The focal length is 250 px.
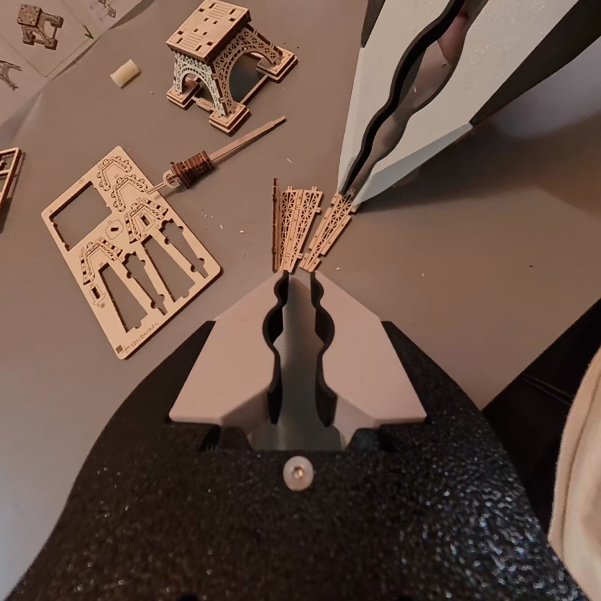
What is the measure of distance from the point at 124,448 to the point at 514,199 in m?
0.202

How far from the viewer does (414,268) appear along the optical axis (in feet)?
0.472

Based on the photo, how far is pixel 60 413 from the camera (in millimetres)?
167

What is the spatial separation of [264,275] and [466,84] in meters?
0.132

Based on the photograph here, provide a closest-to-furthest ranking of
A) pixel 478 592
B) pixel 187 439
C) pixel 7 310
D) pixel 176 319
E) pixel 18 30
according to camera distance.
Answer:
pixel 478 592, pixel 187 439, pixel 176 319, pixel 7 310, pixel 18 30

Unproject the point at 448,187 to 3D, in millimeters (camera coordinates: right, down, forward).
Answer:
(89, -68, 152)

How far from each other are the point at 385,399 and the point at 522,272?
120 mm

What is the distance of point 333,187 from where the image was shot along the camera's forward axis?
169mm

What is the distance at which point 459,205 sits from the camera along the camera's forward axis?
14.7 centimetres

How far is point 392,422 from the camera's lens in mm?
63

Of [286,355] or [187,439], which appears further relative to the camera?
[286,355]

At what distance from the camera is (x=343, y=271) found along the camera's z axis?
6.02 inches

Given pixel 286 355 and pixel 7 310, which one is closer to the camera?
pixel 286 355

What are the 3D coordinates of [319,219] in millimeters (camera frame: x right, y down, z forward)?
(13, -53, 165)

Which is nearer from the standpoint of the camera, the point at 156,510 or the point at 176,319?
the point at 156,510

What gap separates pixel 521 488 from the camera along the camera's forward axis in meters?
0.052

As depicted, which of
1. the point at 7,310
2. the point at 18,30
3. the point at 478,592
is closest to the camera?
the point at 478,592

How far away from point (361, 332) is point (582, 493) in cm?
16.6

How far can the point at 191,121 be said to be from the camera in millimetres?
212

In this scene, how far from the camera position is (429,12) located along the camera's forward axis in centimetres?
10.1

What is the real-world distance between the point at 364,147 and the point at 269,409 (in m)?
0.134

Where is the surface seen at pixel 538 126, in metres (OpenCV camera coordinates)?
(0.141, -0.102, 0.149)

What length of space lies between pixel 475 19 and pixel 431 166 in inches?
2.64
